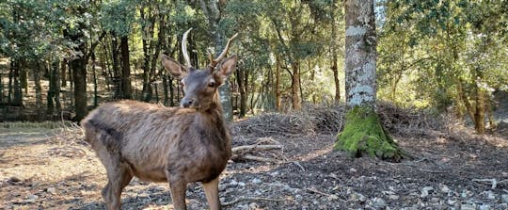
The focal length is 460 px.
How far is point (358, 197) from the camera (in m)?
4.859
